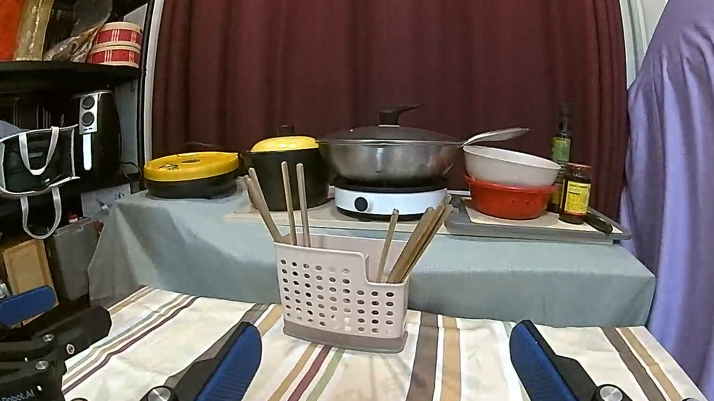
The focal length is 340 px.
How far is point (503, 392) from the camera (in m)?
0.36
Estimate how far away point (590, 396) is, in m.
0.07
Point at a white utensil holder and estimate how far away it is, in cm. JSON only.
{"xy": [333, 302], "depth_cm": 44.7}
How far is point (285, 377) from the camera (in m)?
0.39
